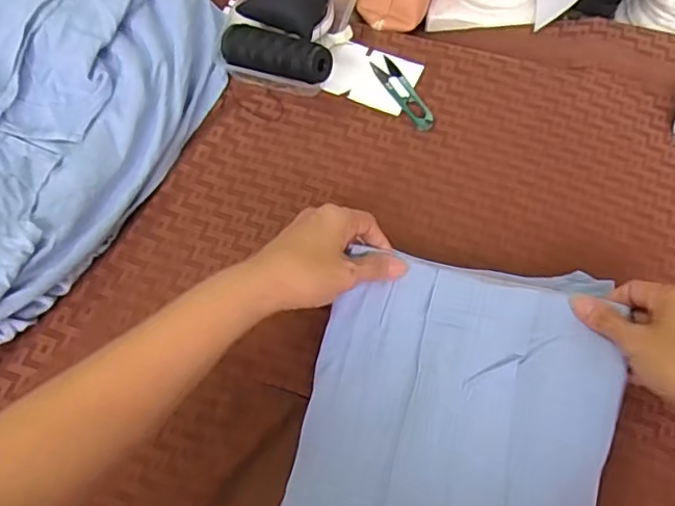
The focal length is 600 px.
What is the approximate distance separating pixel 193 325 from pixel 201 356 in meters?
0.019

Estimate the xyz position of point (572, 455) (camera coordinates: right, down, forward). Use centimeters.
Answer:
(16.3, 14.1, 41.0)

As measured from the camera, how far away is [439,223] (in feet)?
1.770

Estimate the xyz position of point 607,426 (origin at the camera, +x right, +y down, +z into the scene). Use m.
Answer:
(0.191, 0.123, 0.417)

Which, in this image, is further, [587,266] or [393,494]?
[587,266]

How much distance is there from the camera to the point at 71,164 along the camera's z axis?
0.513 metres

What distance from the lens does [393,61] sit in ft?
2.053

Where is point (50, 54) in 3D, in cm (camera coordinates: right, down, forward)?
(-26.0, -18.0, 55.1)

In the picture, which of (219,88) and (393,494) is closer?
(393,494)

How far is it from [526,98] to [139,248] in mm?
401

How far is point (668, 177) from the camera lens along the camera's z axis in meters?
0.552

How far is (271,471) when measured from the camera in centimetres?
43.1

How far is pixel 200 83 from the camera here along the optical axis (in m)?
0.595

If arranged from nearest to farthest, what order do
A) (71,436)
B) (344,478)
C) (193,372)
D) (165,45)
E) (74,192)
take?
(71,436) → (193,372) → (344,478) → (74,192) → (165,45)

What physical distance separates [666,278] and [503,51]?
0.948 feet

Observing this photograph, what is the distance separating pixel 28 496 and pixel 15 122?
0.368m

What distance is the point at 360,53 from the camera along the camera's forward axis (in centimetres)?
63.7

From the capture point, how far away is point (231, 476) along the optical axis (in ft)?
1.416

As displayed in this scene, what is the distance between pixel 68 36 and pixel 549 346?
490 mm

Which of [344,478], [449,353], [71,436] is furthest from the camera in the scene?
[449,353]

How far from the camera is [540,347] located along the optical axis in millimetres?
438

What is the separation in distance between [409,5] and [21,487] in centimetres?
57.1
